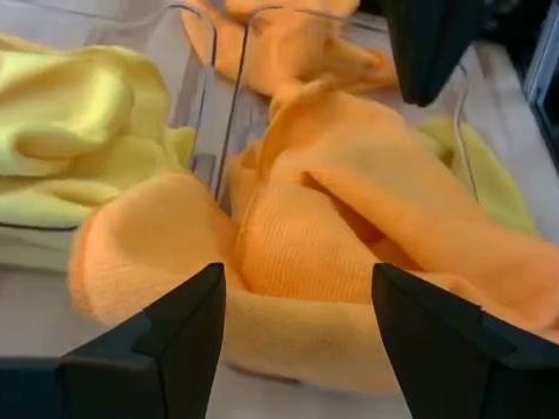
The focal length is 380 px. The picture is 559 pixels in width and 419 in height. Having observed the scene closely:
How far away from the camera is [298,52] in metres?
0.337

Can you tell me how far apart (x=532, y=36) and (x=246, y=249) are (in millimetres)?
539

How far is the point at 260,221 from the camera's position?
165 mm

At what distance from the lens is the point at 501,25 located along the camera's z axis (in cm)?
52.7

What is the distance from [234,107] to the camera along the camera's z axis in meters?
0.355

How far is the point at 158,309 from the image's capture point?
74 millimetres

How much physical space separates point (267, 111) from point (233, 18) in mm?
131

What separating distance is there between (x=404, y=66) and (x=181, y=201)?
10.4cm

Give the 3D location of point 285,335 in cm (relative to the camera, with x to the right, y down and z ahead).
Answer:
(0.2, 4.4, 13.1)

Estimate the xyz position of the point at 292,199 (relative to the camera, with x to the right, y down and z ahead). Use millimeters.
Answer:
(6, -4, 171)

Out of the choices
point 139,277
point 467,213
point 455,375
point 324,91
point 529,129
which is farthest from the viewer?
point 529,129

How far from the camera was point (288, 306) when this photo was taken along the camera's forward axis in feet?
0.434

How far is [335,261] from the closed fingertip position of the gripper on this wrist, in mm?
47

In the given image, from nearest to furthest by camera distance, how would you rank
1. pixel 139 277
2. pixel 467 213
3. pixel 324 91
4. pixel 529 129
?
pixel 139 277
pixel 467 213
pixel 324 91
pixel 529 129

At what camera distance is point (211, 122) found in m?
0.339

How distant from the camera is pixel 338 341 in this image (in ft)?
0.435

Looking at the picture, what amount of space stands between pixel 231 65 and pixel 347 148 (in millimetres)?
221

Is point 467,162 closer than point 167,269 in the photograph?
No

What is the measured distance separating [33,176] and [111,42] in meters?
0.254

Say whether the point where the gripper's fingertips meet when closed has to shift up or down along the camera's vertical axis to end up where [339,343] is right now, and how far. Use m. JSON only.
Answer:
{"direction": "down", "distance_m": 0.027}

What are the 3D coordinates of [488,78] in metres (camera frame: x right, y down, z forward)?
(0.265, -0.166, 0.485)

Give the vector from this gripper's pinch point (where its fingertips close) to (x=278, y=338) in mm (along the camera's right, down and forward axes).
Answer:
(-7, 25, 21)

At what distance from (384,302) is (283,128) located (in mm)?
166

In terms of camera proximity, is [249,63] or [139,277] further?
[249,63]

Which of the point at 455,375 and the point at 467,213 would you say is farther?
the point at 467,213

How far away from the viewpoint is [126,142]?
0.211 metres

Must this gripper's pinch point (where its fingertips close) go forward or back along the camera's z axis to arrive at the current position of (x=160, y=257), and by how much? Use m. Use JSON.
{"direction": "forward", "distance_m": 0.027}
